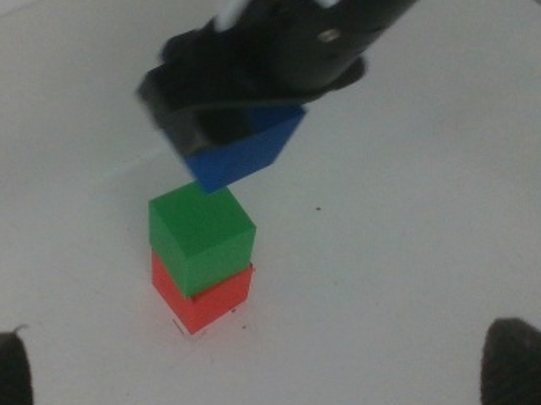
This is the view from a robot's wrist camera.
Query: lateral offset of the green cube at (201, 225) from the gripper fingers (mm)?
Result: Looks like 22 mm left.
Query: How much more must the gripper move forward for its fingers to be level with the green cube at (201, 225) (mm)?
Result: Close to 324 mm.
